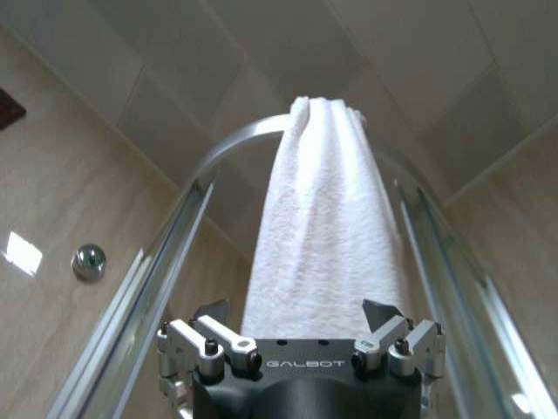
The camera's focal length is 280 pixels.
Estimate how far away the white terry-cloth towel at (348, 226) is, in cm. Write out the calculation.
Physical span ~ 17.1 cm
Endpoints: (264, 212), (398, 235)
Span in the image = sqrt((398 - 264)**2 + (235 - 212)**2) = 136 px
Distance = focal length * physical span / span in the image = 280 * 17.1 / 136 = 35.2 cm
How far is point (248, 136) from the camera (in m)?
0.769
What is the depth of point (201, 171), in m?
0.842
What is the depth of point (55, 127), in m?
1.039
